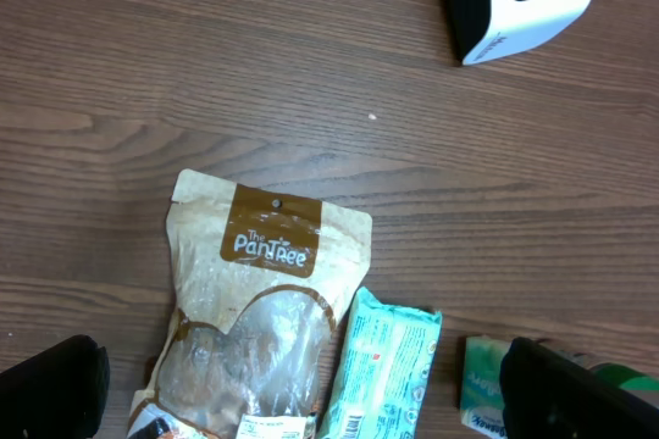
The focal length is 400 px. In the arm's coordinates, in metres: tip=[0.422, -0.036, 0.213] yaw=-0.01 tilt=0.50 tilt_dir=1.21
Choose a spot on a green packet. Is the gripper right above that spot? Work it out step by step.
Green packet: pixel (392, 337)
Where the gripper would land: (241, 270)
Offset right in the picture ≈ 0.116 m
Offset up in the picture ≈ -0.053 m
Picture right, in the arm's axes = (cos(yaw), sin(yaw)) = (cos(-0.01), sin(-0.01)) = (1.000, -0.010)
Picture up, in the arm's axes = (-sin(yaw), cos(yaw)) = (0.010, 1.000)
Move = offset right × picture right + offset up × picture up = 0.116 × (1.000, -0.010) + (-0.053) × (0.010, 1.000) = (0.115, -0.054) m
Target = tip + move = (0.422, -0.036) + (0.115, -0.054) = (0.537, -0.090) m
Distance to move = √(0.115² + (-0.054)²) = 0.127 m
Lined up (within 0.02 m)? 0.127 ≥ 0.02, so no
